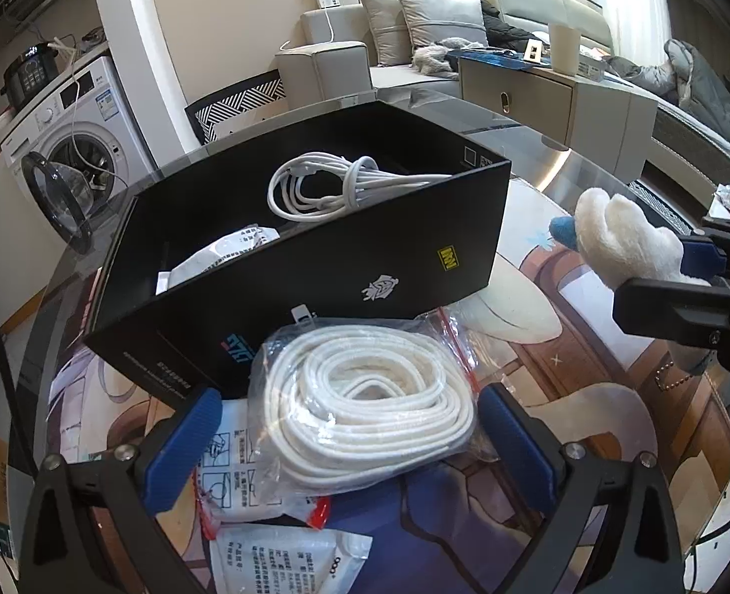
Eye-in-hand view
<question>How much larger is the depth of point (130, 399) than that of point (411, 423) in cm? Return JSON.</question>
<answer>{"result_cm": 4.6}</answer>
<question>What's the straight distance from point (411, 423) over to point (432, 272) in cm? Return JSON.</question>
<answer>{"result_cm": 6.4}</answer>
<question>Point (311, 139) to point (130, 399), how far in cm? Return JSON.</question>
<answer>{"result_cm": 19.9}</answer>
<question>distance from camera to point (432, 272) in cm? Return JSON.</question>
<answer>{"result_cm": 12.8}</answer>
